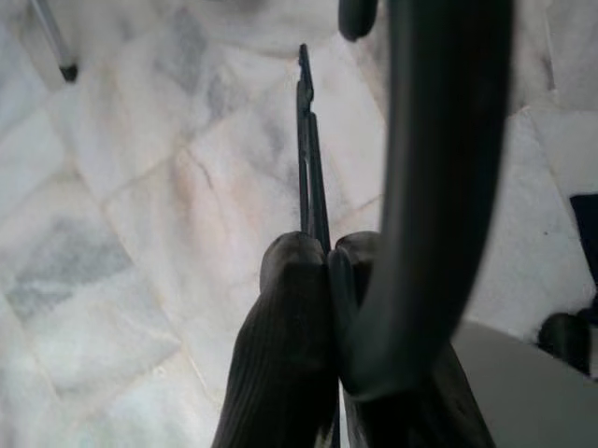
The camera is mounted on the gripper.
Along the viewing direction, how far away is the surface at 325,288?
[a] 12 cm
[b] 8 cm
[b]
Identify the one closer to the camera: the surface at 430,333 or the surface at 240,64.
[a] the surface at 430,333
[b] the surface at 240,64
[a]
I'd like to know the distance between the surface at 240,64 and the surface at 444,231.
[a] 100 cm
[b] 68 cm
[b]
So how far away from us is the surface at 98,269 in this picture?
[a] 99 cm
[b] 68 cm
[b]
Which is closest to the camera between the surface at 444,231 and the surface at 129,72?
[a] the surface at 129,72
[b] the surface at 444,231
[b]
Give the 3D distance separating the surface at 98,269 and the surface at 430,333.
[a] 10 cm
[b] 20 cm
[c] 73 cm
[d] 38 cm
[c]
